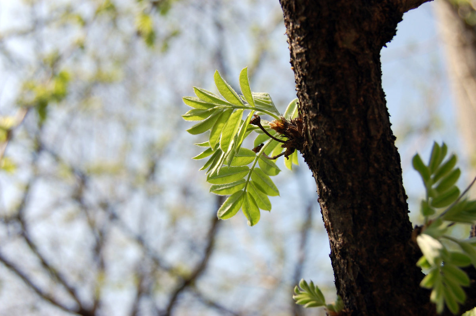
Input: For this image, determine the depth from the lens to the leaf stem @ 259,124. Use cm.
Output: About 27.8 cm.
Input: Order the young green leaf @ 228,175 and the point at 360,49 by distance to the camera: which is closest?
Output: The point at 360,49 is closest.
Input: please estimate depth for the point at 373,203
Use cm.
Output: Looks like 24.2 cm.
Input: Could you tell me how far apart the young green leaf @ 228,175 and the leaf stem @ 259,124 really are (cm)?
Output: It comes to 3.8 cm.
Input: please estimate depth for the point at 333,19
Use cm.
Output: The depth is 23.9 cm.
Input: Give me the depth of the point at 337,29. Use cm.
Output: 23.9 cm or so.
